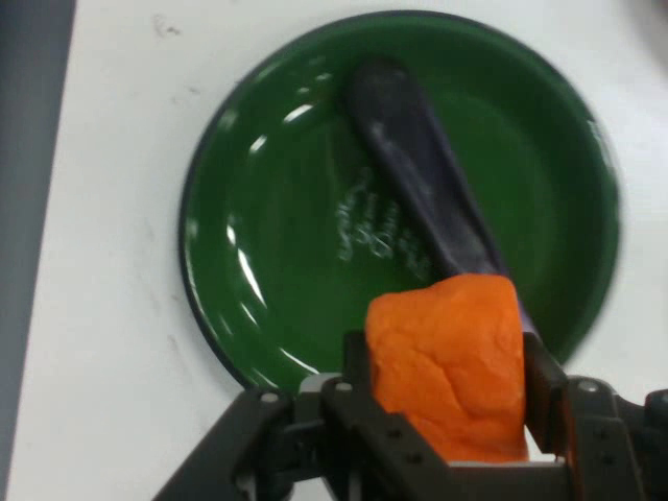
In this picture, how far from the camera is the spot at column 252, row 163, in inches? The spot at column 252, row 163 is at a depth of 14.3in.
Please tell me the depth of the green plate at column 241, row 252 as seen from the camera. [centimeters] The depth of the green plate at column 241, row 252 is 36.2cm.
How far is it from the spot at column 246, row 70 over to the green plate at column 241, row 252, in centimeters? A straight line from the spot at column 246, row 70 to the green plate at column 241, row 252 would be 11.3cm long.
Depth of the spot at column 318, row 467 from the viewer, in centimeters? Measured from the camera, the spot at column 318, row 467 is 13.6cm away.
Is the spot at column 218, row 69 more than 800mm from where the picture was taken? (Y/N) N
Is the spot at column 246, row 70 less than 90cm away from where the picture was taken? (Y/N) Y
